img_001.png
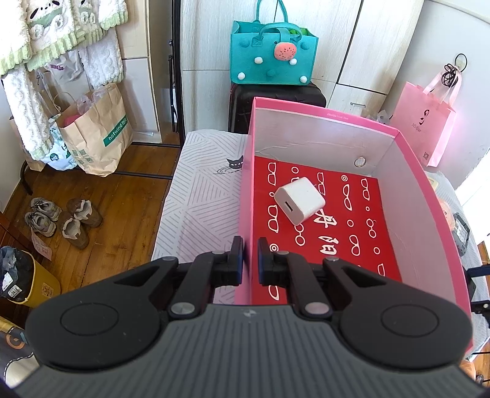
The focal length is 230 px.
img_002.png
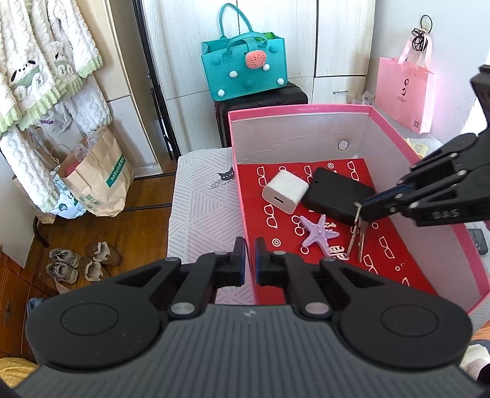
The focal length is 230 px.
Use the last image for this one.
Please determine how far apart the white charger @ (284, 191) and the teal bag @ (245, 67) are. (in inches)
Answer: 24.4 inches
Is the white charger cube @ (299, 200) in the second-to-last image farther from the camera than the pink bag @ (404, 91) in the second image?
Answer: No
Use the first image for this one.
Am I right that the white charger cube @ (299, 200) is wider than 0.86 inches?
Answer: Yes
